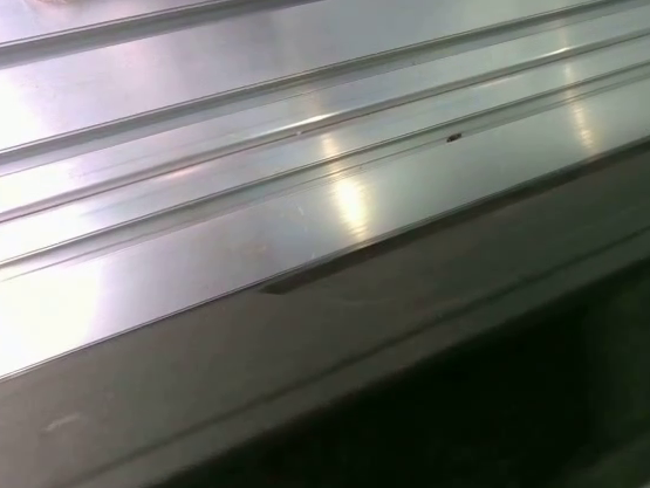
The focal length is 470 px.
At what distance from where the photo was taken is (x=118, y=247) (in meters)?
0.181

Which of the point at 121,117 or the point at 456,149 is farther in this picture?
the point at 456,149

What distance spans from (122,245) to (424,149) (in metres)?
0.139

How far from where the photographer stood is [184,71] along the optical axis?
7.52 inches

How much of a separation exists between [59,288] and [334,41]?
0.509 feet

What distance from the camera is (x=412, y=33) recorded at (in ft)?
0.723

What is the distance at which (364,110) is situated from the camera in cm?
21.2

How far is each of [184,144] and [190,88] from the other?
0.024 m

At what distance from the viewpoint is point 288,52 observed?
0.668ft

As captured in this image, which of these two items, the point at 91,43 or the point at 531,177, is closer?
the point at 91,43

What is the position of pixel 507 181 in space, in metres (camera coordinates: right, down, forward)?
(0.090, -0.030, 0.229)

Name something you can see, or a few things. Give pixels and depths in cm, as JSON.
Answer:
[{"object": "ribbed table", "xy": [298, 136], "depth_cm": 20.3}]

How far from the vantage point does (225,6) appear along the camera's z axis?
19.8 centimetres

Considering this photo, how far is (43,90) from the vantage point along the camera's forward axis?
0.176m

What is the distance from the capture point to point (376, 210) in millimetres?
210

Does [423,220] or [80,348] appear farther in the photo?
[423,220]

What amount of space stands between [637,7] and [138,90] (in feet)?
0.883

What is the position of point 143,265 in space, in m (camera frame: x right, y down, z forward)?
(-0.072, 0.008, 0.183)
